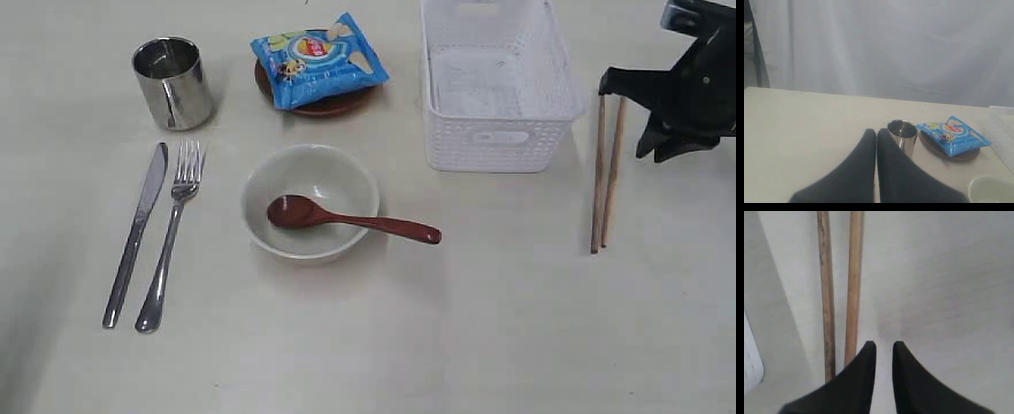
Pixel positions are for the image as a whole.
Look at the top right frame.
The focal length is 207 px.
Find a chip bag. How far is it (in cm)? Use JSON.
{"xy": [953, 135], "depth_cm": 50.6}
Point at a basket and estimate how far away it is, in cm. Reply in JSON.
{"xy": [1003, 127], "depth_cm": 53.3}
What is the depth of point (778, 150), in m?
0.461
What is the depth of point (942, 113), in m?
0.723
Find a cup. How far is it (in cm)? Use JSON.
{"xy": [903, 132], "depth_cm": 48.3}
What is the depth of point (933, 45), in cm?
105.5
